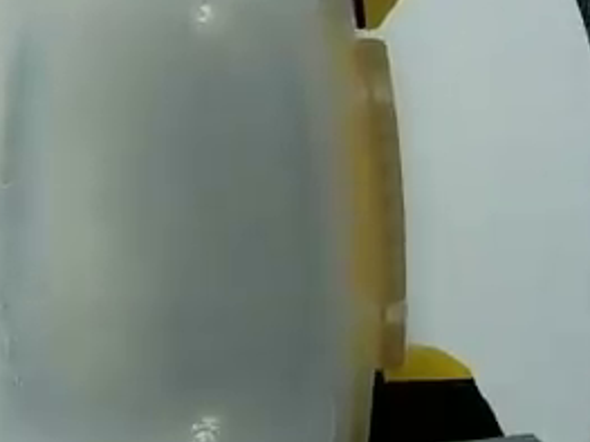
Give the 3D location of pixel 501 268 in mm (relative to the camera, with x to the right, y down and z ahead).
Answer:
(79, 20, 167)

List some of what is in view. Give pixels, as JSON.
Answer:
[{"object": "container lid", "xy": [124, 229]}]

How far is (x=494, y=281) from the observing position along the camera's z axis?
16.7 centimetres

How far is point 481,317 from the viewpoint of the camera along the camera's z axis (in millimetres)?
166

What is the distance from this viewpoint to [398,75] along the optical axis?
0.541ft

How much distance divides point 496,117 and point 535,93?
0.024 meters

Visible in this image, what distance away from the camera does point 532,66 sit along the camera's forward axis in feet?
0.567

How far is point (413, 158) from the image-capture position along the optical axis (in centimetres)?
16.4

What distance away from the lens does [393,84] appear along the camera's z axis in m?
0.164

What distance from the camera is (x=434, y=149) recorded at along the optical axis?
165 millimetres

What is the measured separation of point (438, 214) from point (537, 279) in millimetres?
53

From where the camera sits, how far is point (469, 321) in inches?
6.50

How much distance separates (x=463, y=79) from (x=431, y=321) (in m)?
0.087

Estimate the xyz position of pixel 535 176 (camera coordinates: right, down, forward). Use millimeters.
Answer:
(96, -12, 170)

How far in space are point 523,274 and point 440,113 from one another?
6.9 cm
